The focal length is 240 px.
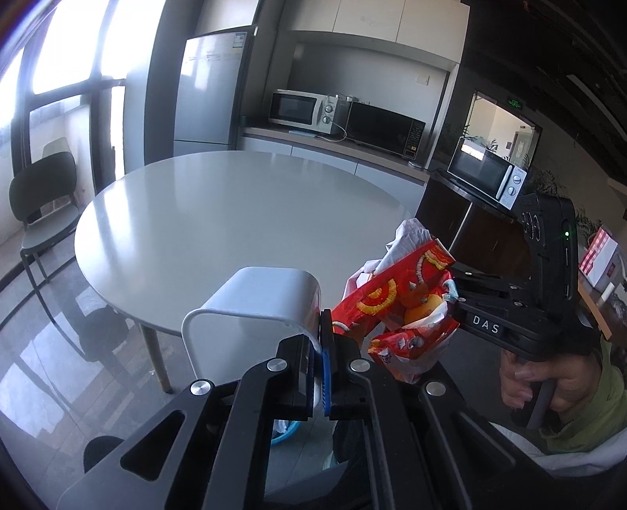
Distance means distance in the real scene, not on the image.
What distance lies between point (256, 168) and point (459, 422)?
68.3 cm

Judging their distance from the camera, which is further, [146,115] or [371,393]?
[146,115]

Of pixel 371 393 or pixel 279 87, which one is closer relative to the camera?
pixel 371 393

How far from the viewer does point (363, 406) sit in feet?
0.215

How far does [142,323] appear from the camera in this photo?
0.190m

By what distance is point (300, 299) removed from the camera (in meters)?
0.111

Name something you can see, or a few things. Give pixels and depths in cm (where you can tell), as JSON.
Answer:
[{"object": "crumpled red snack wrappers", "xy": [400, 311], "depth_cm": 16.2}, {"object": "white container", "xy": [266, 299], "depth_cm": 10.5}, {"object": "dark chair", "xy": [41, 196]}, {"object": "microwave", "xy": [306, 111], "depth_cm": 127.6}, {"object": "fridge", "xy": [211, 90], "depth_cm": 112.4}, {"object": "round white table", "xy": [235, 212], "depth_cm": 39.8}]

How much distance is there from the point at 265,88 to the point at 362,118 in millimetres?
699

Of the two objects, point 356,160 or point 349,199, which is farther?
point 356,160

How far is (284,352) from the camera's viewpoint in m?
0.093

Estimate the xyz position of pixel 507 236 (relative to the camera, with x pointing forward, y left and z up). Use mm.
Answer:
(1490, -1565, 159)

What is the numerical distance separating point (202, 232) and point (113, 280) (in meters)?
0.152

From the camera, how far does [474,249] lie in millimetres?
1659

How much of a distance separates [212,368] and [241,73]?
59.43 inches

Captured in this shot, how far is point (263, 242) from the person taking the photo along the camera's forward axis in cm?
34.0

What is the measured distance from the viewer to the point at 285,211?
437mm

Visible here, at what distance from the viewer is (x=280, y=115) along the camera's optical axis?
1.344 metres

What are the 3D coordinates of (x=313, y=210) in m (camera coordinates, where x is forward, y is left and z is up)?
(0.464, -0.001, 0.087)
